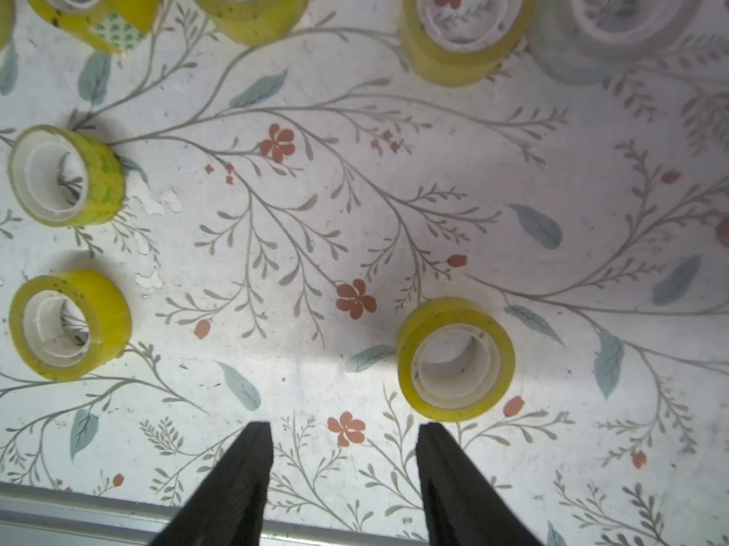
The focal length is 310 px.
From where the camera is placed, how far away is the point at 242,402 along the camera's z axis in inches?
6.12

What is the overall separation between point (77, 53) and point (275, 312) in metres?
0.143

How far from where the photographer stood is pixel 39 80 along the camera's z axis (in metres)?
0.131

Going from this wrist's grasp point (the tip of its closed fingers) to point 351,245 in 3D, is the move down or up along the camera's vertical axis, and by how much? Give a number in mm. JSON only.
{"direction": "up", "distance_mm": 61}

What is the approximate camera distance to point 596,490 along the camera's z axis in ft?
0.514

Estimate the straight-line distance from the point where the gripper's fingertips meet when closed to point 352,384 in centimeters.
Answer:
5.6

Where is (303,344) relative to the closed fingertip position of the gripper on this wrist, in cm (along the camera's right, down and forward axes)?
(-2.4, -1.7, 5.3)

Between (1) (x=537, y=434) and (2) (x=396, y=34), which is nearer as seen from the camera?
(2) (x=396, y=34)

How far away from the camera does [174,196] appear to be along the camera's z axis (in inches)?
5.43

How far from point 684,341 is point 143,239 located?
249 millimetres

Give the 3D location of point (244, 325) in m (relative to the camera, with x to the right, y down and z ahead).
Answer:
(-0.060, 0.024, 0.148)

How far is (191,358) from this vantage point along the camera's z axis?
15.2cm

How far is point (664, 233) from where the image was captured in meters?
0.135

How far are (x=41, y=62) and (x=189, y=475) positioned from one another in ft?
0.675

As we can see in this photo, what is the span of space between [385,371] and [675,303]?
0.126m

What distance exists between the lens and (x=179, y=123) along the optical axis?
0.434ft

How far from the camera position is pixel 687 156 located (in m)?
0.130

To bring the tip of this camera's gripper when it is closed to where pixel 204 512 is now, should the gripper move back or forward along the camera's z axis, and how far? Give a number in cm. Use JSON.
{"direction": "back", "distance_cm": 3.4}

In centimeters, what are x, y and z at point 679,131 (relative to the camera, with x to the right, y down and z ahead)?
(12.2, -5.2, 12.9)

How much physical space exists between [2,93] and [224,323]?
147mm

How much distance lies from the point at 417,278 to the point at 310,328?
5.5 cm

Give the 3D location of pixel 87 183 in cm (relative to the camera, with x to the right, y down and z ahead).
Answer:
(-11.8, -3.6, 12.0)

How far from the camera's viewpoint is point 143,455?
0.163 m

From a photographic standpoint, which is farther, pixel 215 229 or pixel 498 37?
pixel 215 229

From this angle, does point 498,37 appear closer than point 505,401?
Yes
